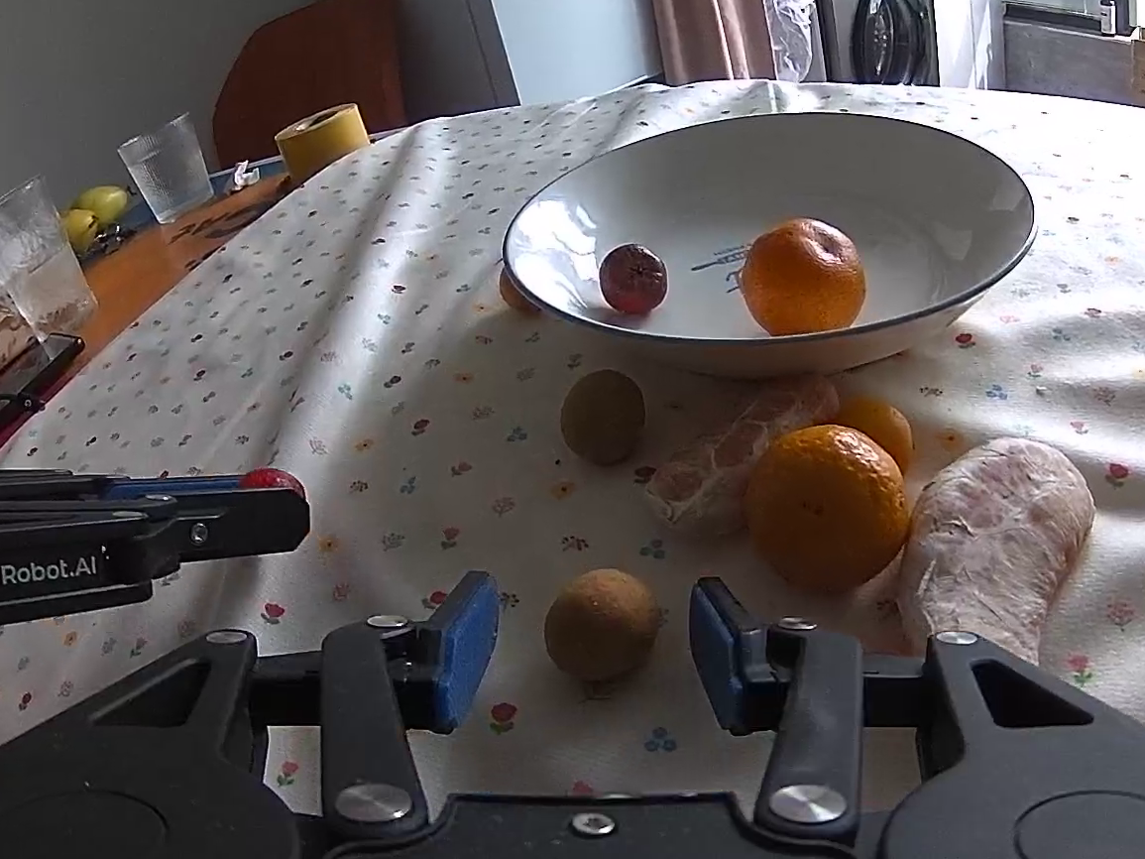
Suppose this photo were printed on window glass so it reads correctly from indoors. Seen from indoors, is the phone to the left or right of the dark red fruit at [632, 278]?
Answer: Left
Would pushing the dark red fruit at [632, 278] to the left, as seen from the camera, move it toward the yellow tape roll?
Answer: Yes
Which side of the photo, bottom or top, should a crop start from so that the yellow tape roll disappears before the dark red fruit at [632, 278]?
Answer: Top
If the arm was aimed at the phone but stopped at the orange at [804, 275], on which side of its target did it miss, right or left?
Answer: Right
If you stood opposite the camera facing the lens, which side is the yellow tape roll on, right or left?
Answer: Right
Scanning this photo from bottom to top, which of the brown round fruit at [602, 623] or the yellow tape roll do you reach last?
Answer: The yellow tape roll
